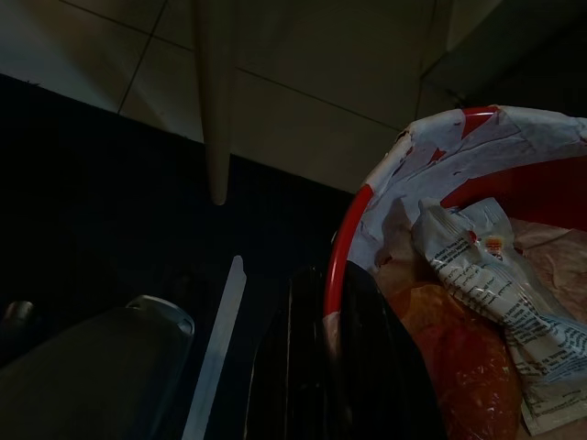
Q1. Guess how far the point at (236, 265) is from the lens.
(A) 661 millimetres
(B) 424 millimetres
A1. (A) 661 millimetres

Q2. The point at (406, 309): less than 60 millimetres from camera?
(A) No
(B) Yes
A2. (A) No

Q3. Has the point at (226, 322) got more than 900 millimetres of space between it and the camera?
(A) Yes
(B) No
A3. (B) No

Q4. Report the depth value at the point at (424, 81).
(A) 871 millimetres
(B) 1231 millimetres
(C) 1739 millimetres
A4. (A) 871 millimetres

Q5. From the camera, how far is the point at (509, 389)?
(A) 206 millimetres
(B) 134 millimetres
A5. (B) 134 millimetres

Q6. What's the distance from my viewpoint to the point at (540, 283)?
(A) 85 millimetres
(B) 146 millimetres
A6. (B) 146 millimetres

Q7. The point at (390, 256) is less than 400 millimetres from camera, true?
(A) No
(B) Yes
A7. (B) Yes

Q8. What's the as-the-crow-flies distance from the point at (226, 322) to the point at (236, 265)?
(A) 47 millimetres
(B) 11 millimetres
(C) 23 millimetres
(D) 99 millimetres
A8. (D) 99 millimetres

